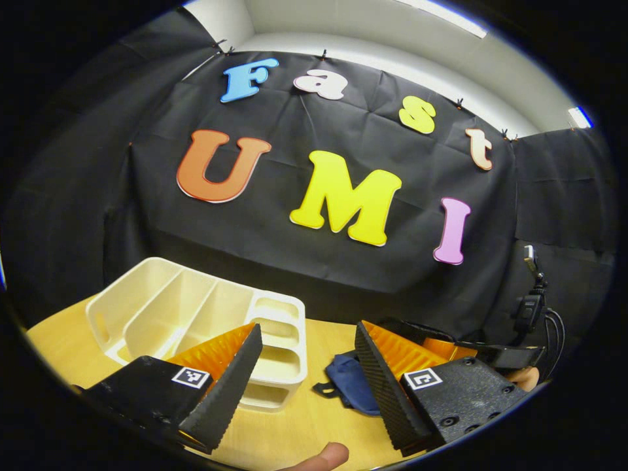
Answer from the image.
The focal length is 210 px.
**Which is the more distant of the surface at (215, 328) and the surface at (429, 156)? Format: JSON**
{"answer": "surface at (429, 156)"}

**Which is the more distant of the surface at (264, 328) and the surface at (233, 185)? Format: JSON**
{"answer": "surface at (233, 185)"}

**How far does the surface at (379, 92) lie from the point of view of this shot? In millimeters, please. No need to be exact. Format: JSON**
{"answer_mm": 643}

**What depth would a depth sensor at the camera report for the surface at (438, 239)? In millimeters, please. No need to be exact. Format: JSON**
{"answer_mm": 688}

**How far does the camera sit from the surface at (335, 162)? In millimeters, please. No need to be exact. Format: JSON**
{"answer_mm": 661}

